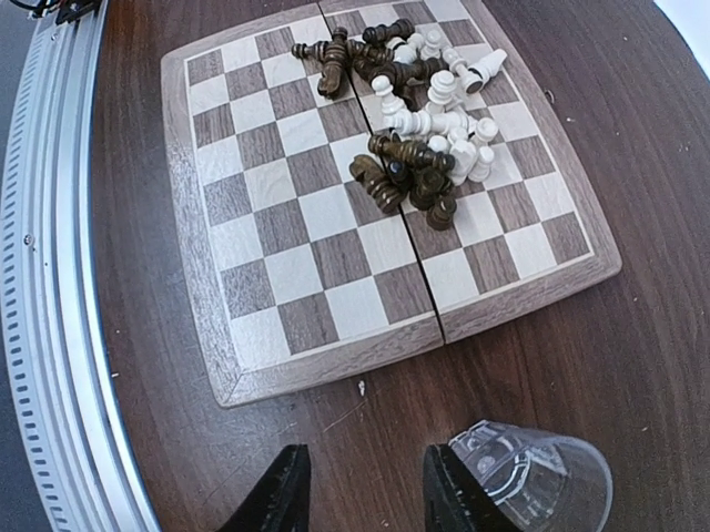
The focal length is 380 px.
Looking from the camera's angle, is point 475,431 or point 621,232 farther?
point 621,232

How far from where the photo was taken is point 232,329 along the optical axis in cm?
21.6

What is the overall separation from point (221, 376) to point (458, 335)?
14.4 centimetres

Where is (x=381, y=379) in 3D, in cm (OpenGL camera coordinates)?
(1.3, -7.5, -23.4)

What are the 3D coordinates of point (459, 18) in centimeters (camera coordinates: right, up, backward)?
(8.4, 20.7, -26.5)

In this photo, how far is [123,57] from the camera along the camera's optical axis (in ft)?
0.957

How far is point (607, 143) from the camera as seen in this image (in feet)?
0.884

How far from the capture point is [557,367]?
23.4 centimetres

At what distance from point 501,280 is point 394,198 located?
83 mm

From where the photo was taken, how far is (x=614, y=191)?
0.260 meters

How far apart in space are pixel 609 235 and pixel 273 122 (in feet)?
0.820

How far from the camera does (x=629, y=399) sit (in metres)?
0.227

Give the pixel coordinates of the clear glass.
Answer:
(533, 478)

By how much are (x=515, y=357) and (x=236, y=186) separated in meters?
0.218

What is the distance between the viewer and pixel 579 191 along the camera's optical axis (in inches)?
9.20

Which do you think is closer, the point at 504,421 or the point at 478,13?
the point at 504,421

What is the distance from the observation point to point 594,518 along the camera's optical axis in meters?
0.136

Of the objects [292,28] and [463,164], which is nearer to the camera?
[463,164]
